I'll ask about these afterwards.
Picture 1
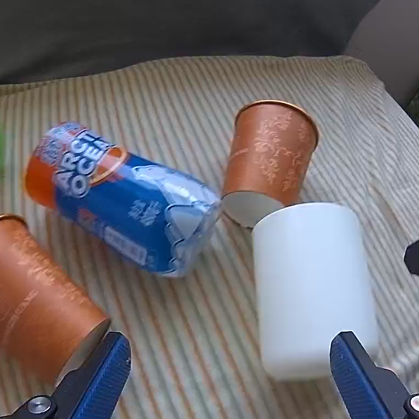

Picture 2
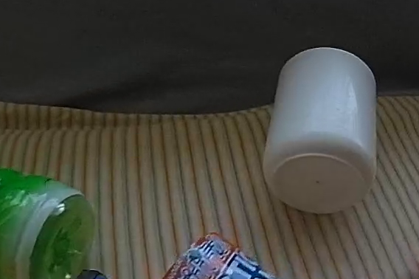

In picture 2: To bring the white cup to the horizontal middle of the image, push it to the left.
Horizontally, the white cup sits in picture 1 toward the right.
